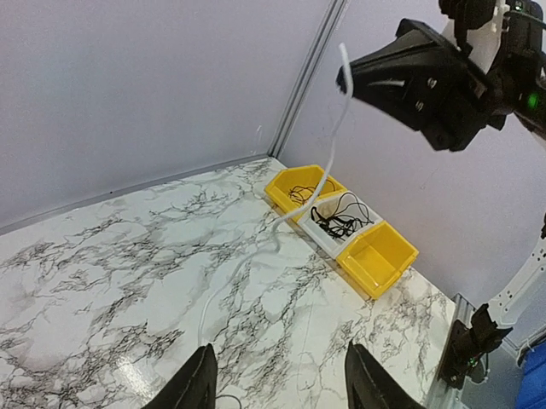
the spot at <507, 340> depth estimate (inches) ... 23.1
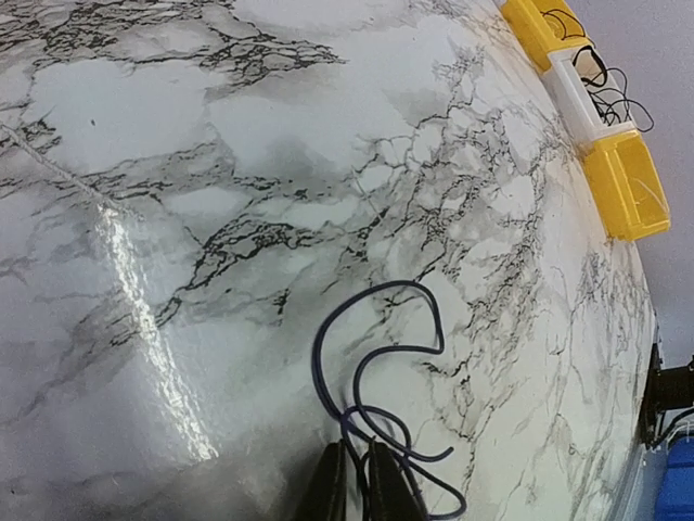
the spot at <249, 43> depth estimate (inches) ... 4.7
